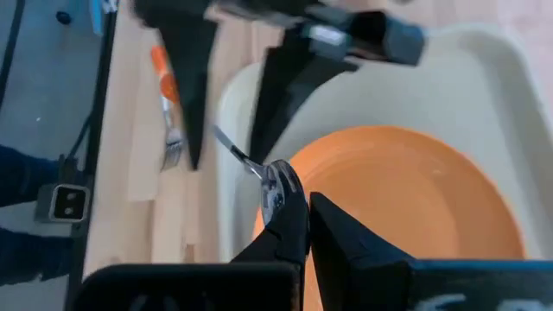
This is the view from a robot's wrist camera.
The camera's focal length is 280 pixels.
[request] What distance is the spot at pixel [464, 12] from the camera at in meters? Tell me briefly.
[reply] Estimated at 0.345m.
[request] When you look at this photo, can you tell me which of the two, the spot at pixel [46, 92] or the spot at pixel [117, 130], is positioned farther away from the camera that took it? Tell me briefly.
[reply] The spot at pixel [46, 92] is the farther one.
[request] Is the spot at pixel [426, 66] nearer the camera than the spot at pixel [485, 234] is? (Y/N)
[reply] N
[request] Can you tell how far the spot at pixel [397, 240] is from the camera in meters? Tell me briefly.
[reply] Its depth is about 0.291m.
